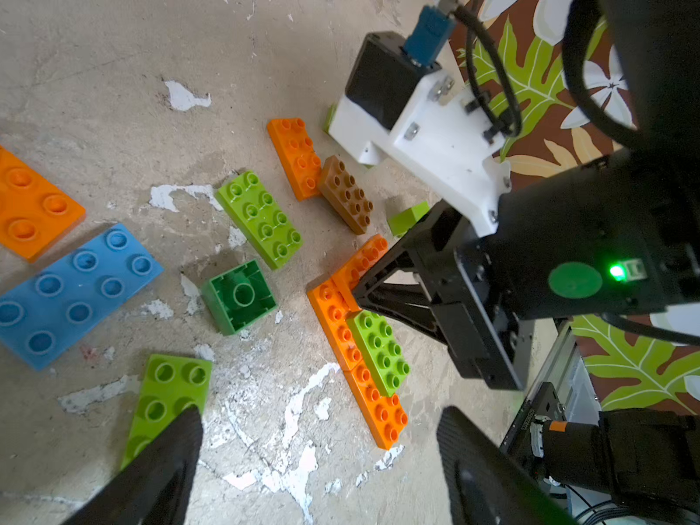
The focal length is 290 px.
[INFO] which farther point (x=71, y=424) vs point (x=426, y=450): point (x=426, y=450)
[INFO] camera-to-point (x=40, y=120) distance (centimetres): 14
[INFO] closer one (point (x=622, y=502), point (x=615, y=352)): point (x=622, y=502)
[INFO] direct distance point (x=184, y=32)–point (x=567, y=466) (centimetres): 54
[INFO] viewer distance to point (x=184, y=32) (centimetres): 20
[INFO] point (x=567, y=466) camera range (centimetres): 36
